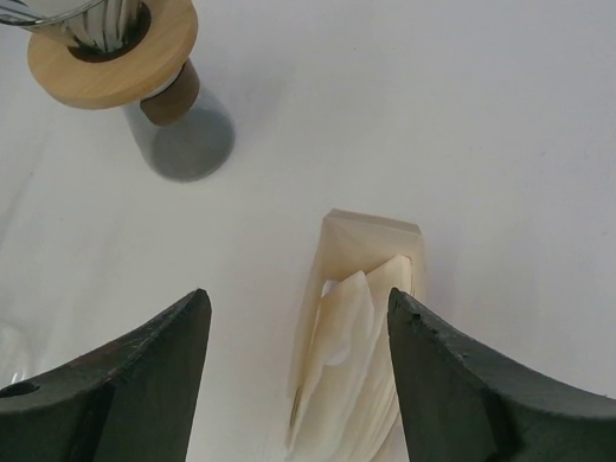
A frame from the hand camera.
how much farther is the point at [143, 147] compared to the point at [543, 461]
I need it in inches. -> Estimated 15.1 inches.
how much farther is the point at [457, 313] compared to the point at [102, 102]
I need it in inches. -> Estimated 1.8 inches.
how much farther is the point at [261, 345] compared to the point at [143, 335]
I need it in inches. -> Estimated 10.0 inches.
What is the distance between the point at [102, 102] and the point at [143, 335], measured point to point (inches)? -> I get 9.6 inches.
